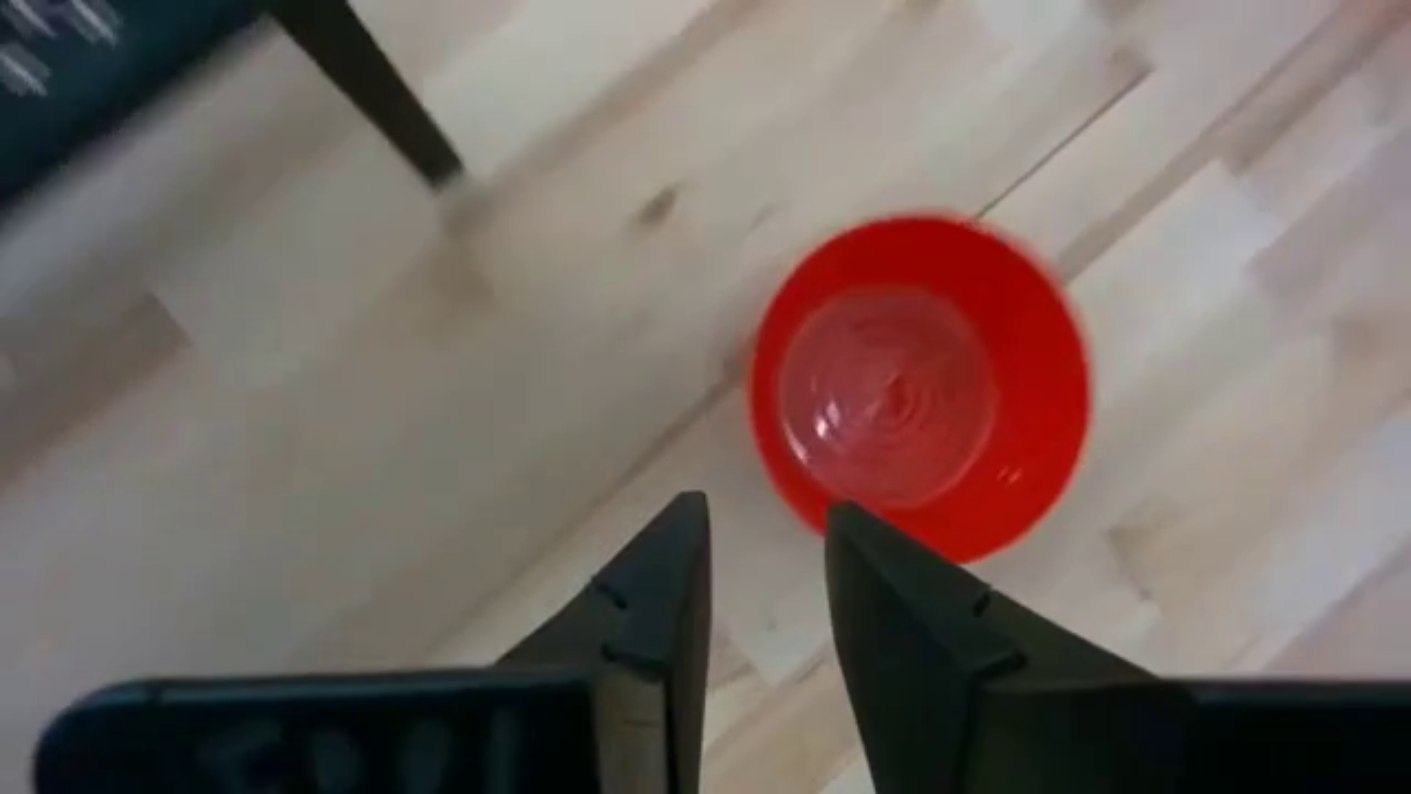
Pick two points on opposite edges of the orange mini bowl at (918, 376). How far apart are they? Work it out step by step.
Real size ≈ 12.0 cm
Edges: (756, 344), (1087, 420)
Apparent size = sqrt((1087 - 756)^2 + (420 - 344)^2) = 340 px
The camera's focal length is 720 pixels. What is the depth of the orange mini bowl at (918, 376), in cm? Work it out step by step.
Depth = focal length * real size / apparent size = 720 * 12.0 / 340 = 25.4 cm
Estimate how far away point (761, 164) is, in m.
0.278
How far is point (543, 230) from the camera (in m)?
0.270
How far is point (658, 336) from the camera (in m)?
0.274
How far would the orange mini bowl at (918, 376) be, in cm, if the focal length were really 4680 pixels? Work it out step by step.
Depth = focal length * real size / apparent size = 4680 * 12.0 / 340 = 165.2 cm
